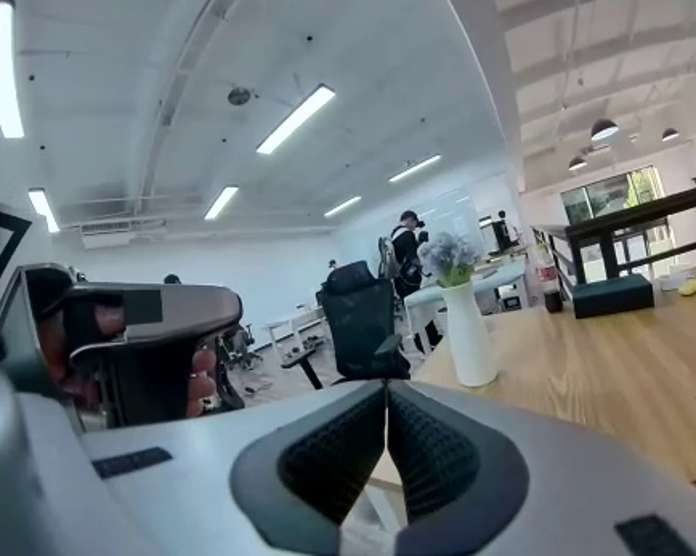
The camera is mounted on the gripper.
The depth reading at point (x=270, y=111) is 10 ft.
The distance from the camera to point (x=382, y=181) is 20 ft.
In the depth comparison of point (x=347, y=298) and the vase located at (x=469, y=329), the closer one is the vase located at (x=469, y=329).
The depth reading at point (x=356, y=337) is 5 ft.
